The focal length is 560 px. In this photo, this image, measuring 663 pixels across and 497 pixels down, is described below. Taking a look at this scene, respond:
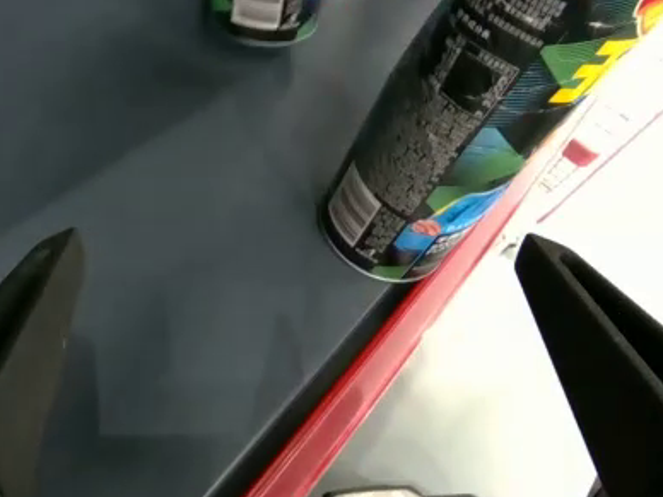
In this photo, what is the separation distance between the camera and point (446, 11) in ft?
0.58

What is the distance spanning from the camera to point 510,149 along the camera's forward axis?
0.637 ft

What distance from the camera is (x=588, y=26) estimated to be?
15.8 cm

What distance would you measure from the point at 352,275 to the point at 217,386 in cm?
8.2

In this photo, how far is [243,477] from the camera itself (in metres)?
0.20

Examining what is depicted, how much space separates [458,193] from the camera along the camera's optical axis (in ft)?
0.70

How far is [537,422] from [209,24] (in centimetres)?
122.2

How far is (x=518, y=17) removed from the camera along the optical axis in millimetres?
162

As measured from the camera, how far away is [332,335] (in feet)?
0.77

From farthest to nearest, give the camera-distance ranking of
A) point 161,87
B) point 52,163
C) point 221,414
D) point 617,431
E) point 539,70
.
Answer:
1. point 161,87
2. point 52,163
3. point 221,414
4. point 539,70
5. point 617,431

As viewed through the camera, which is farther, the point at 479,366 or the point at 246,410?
the point at 479,366

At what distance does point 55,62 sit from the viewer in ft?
0.90

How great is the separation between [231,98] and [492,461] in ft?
3.70

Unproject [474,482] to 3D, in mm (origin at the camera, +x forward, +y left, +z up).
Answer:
(1157, -288, -480)

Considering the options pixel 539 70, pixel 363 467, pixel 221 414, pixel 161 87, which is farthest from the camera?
pixel 363 467

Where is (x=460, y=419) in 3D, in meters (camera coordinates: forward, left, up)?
(1.239, -0.277, -0.375)

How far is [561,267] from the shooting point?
0.380 feet

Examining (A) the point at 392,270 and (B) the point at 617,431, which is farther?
(A) the point at 392,270

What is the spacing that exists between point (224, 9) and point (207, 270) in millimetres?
131

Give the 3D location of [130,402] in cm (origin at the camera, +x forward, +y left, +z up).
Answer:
(19.6, 7.4, -5.7)

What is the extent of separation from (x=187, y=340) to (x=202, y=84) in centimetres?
14.8

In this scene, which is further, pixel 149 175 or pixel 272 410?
pixel 149 175

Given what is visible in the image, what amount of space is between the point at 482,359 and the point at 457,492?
326 mm
